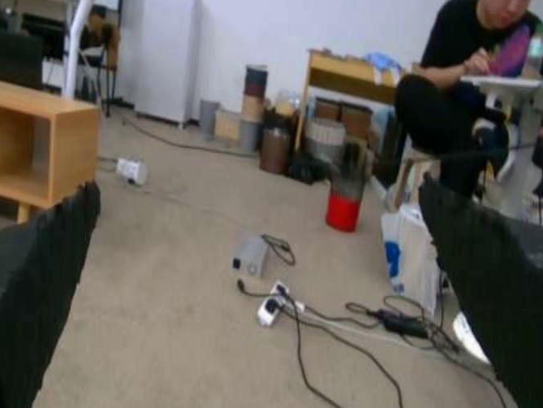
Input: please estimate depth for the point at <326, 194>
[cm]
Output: 292.7 centimeters, roughly.
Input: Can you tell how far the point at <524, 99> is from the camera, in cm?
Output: Roughly 173.7 centimeters.
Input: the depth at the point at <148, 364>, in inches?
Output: 39.3 inches, roughly.
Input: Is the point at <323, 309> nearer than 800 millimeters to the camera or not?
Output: no
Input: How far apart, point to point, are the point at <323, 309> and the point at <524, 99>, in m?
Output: About 1.078 meters.
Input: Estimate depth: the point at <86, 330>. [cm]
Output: About 104.2 centimeters.
